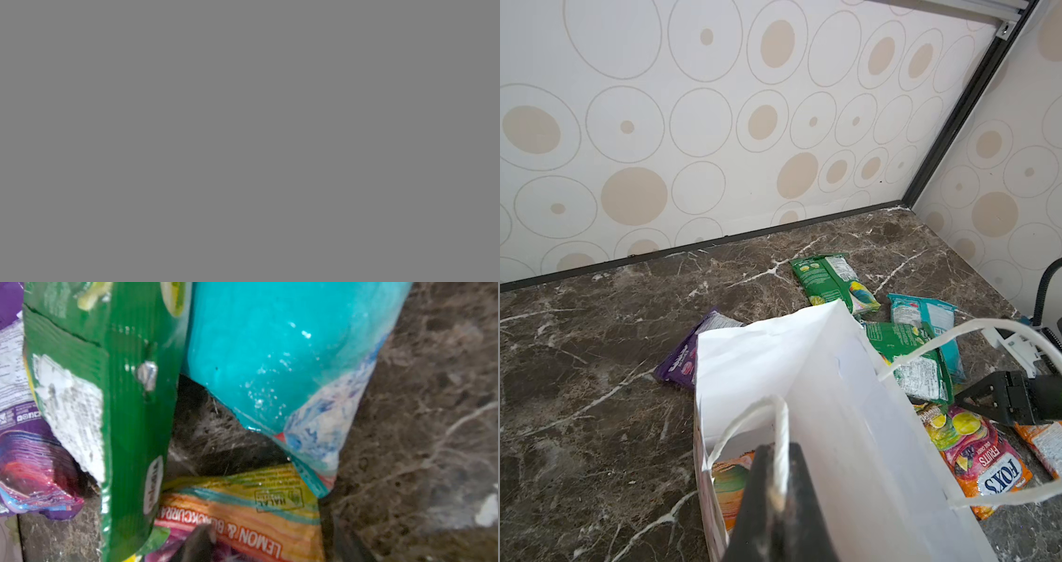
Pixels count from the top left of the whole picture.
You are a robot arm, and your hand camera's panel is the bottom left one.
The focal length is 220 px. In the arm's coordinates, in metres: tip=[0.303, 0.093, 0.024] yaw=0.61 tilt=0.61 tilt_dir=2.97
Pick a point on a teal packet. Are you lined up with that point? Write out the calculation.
Teal packet: pixel (285, 325)
Where the gripper would land if it went straight down: (269, 535)
Error right in the image ≈ 0.014 m
Error up in the image ≈ 0.076 m
Image right, in the arm's axes = (cos(yaw), sin(yaw)) = (cos(0.61), sin(0.61)) = (0.820, 0.573)
Image up, in the arm's axes = (-sin(yaw), cos(yaw)) = (-0.573, 0.820)
Move = error right · image right + error up · image up = 0.014 · (0.820, 0.573) + 0.076 · (-0.573, 0.820) = (-0.032, 0.070) m
New position = tip + move = (0.303, 0.093) + (-0.032, 0.070) = (0.271, 0.163) m
Length of the move = √((-0.032)² + 0.070²) = 0.077 m
Lined up (within 0.02 m)? 0.077 ≥ 0.02, so no
